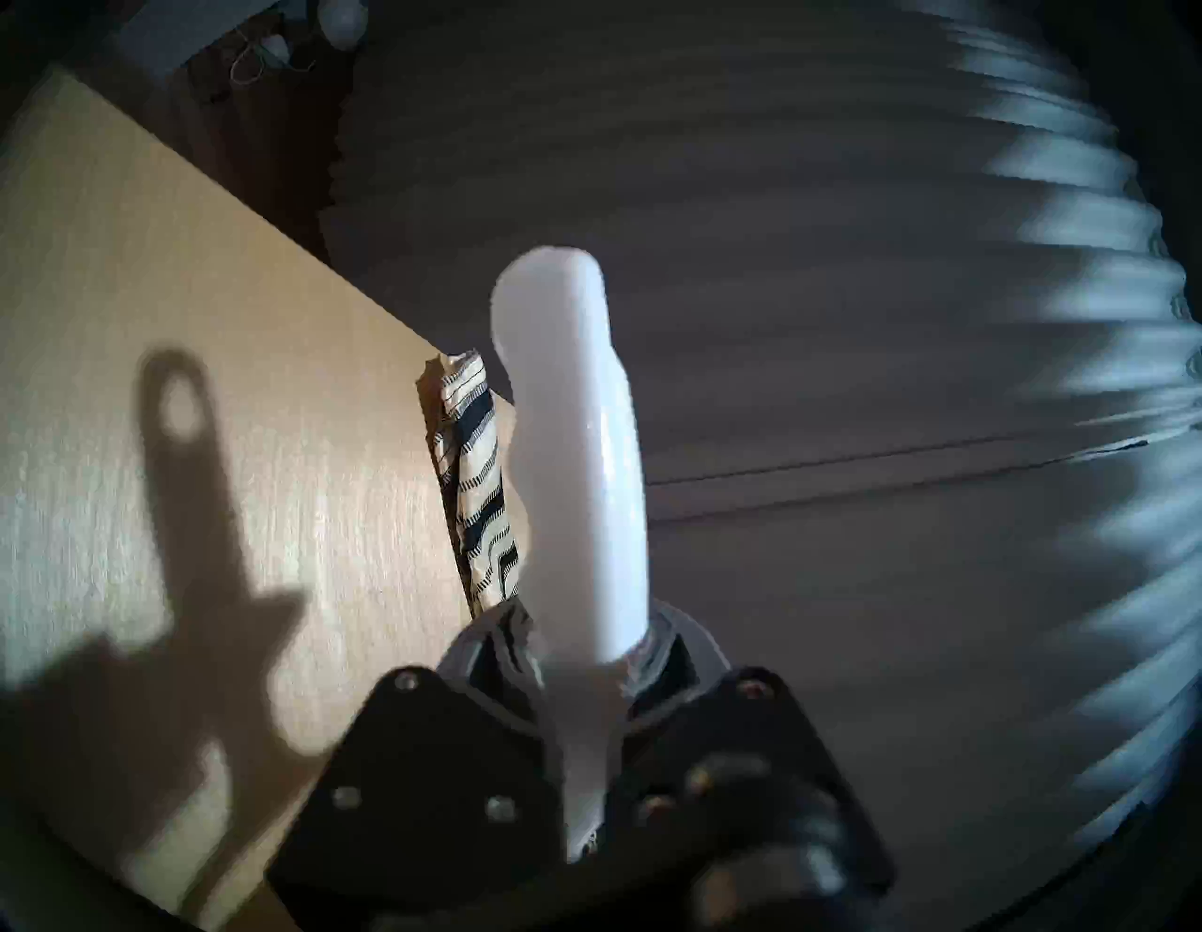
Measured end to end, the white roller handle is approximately 8 cm.
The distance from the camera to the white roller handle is 8 cm.
